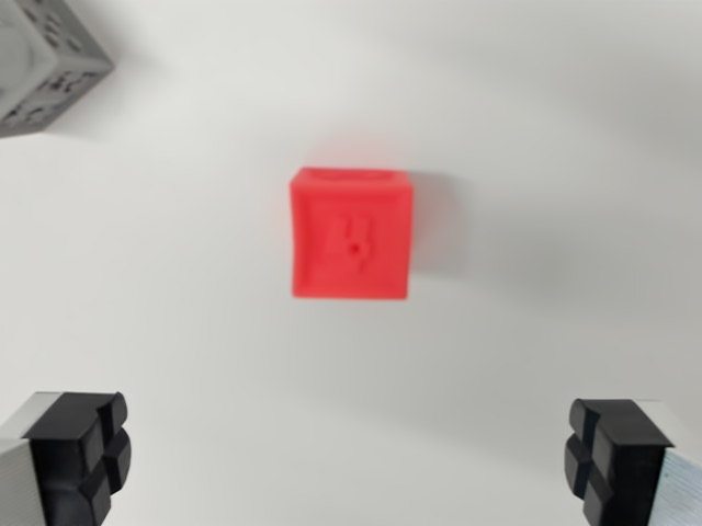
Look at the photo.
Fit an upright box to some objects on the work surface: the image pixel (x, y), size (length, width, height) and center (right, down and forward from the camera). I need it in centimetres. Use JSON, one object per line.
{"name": "red cube", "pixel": [352, 228], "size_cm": [5.4, 5.3, 4.9], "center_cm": [0.1, -1.7, 27.1]}

